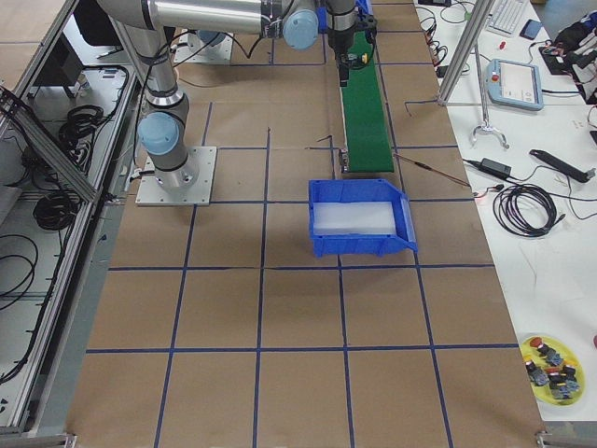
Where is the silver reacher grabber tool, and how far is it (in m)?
(487, 127), 1.430 m
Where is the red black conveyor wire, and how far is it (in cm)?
(423, 165), 125.1 cm
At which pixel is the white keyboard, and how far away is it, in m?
(505, 19), 1.771 m
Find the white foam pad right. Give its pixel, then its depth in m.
(359, 217), 1.111 m
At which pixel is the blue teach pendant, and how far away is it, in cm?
(513, 84), 152.6 cm
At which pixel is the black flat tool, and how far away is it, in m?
(548, 159), 1.343 m
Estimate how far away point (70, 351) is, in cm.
170.7
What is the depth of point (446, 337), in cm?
95.3
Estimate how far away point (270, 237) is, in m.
1.11
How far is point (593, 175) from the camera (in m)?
1.30
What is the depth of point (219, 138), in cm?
132.2
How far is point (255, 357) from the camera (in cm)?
93.3
